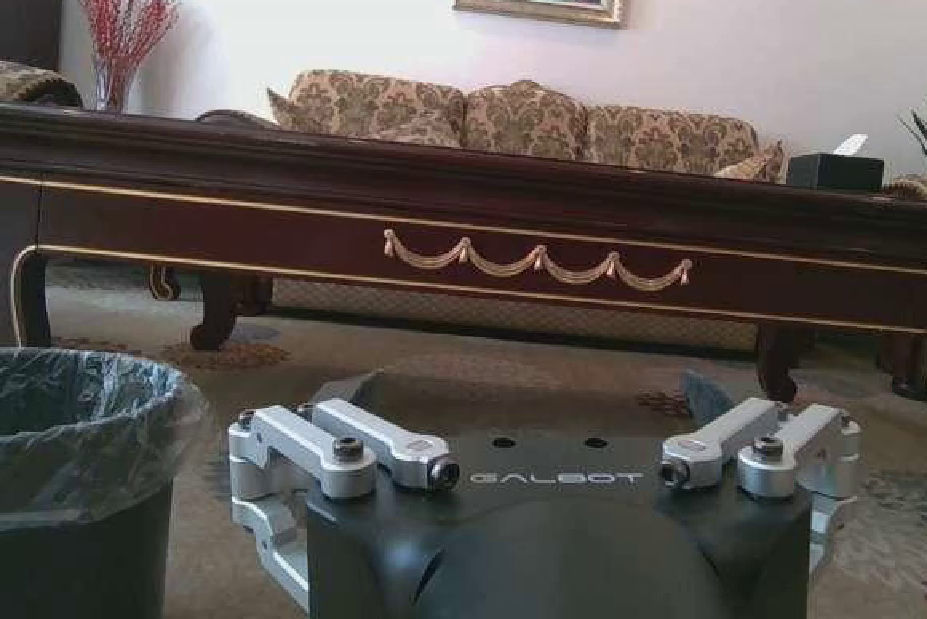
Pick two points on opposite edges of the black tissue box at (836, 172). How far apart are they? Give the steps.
Actual size ≈ 16.9 cm
Opposite edges: (789, 169), (883, 175)
Apparent size = √((883 - 789)² + (175 - 169)²) = 94 px
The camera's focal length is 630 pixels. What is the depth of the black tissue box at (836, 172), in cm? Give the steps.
Depth = focal length × actual size / apparent size = 630 × 16.9 / 94 = 113.3 cm
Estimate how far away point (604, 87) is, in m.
2.979
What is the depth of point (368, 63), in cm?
293.2
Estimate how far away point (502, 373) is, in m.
1.661
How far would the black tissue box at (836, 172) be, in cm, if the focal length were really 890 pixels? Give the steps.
Depth = focal length × actual size / apparent size = 890 × 16.9 / 94 = 160.0 cm
